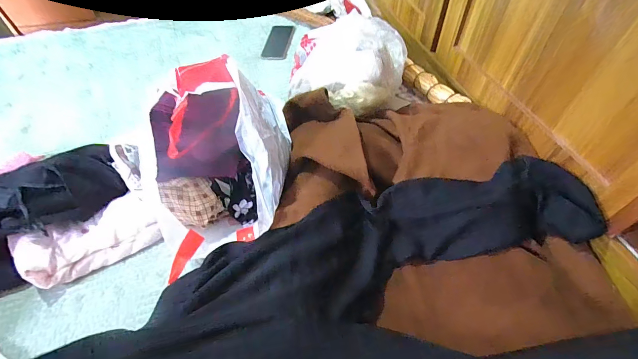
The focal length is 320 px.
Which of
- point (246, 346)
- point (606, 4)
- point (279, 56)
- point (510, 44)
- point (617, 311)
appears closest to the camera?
point (246, 346)

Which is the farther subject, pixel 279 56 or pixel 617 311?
pixel 279 56

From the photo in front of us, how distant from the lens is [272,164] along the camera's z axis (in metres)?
0.538

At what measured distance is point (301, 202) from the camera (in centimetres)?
55.2

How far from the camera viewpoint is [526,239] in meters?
0.531

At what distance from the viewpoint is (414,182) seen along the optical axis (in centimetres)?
56.1

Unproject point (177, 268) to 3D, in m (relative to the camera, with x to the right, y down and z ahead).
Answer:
(-0.218, 0.137, 0.492)

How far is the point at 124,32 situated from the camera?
1109 mm

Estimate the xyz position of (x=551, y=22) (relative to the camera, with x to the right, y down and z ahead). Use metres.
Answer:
(0.379, -0.254, 0.521)

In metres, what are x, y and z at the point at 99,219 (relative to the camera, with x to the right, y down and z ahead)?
(-0.405, 0.074, 0.590)

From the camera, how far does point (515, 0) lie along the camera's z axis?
22.58 inches

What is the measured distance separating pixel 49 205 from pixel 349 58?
23.28 inches

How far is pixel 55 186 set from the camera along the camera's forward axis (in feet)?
1.798

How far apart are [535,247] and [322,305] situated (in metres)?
0.375

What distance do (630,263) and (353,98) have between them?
516 millimetres

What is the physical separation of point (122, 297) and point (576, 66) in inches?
32.38

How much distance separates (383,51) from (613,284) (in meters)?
0.547

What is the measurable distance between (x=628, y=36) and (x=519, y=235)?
309 mm

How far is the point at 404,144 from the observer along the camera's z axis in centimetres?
58.7

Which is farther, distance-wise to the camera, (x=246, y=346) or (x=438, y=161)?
(x=438, y=161)

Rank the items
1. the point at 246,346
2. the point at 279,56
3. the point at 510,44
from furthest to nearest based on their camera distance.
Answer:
1. the point at 279,56
2. the point at 510,44
3. the point at 246,346

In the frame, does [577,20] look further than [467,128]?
No

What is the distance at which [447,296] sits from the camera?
1.606 feet
